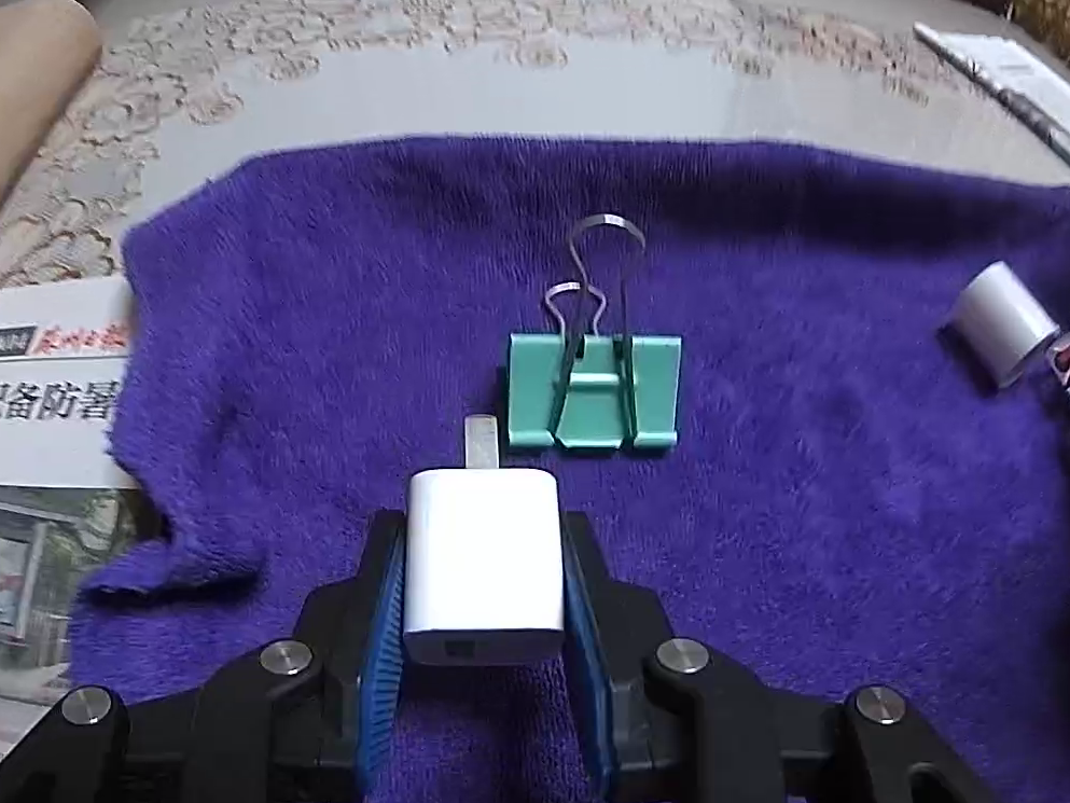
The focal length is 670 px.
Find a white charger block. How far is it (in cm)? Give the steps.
Location: (481, 530)
Opposite edges: (406, 566), (561, 566)
Apparent size = 561 − 406 = 155 px
Physical size ≈ 2.4 cm
Distance from the camera = focal length × physical size ÷ apparent size = 670 × 2.4 ÷ 155 = 10.4 cm
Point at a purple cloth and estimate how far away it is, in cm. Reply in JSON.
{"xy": [852, 516], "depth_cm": 14.6}
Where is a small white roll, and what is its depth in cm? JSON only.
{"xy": [1002, 321], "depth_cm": 16.1}
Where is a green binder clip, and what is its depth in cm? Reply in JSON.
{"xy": [583, 389], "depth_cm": 15.4}
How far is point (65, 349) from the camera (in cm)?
18.0
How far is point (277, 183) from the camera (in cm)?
17.1
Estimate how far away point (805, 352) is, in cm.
17.7
